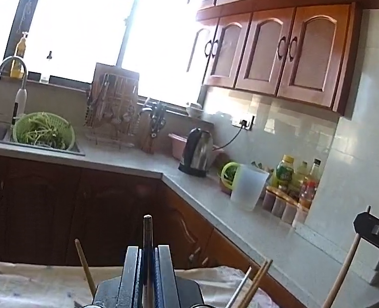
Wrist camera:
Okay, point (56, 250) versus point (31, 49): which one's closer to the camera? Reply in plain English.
It looks like point (56, 250) is nearer.
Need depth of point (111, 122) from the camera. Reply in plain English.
Roughly 1.60 meters.
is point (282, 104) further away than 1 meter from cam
Yep
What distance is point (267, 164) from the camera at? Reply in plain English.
About 1.58 meters from the camera.
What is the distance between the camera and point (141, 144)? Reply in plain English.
Close to 1.73 meters.
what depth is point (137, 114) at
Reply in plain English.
Estimated at 1.65 meters.
